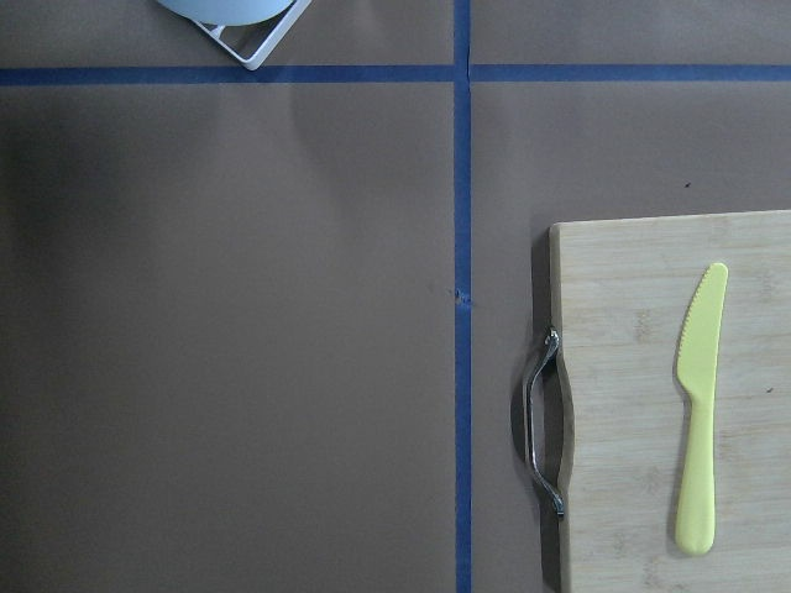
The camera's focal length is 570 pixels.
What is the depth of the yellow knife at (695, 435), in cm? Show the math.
Actual size ≈ 16.7 cm
Edges: (690, 554), (704, 276)
Apparent size = sqrt((704 - 690)^2 + (554 - 276)^2) = 278 px
Depth = focal length * actual size / apparent size = 570 * 16.7 / 278 = 34.2 cm
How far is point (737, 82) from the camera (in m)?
0.344
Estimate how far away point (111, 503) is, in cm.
35.2
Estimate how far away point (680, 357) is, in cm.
34.0
